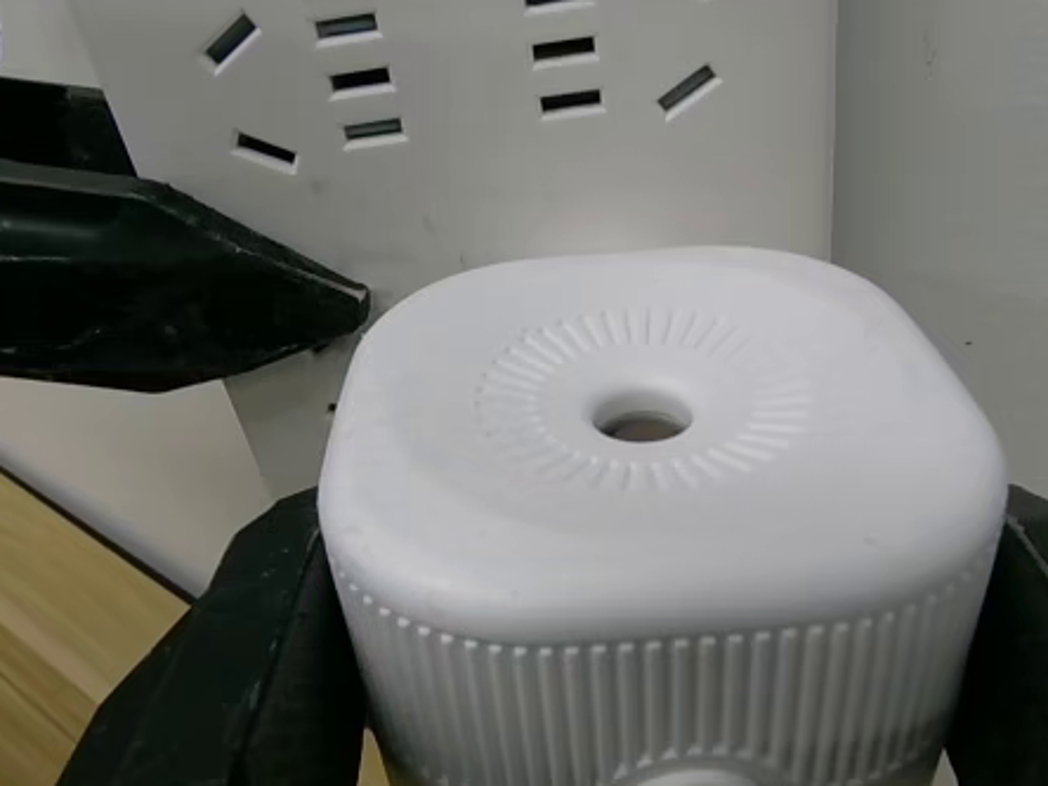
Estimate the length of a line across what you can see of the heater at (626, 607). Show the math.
Actual size ≈ 4.9 cm
Edges: (343, 607), (980, 607)
Apparent size = 980 - 343 = 637 px
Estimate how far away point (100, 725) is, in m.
0.06
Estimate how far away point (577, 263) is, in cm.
10.0
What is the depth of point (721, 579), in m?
0.06
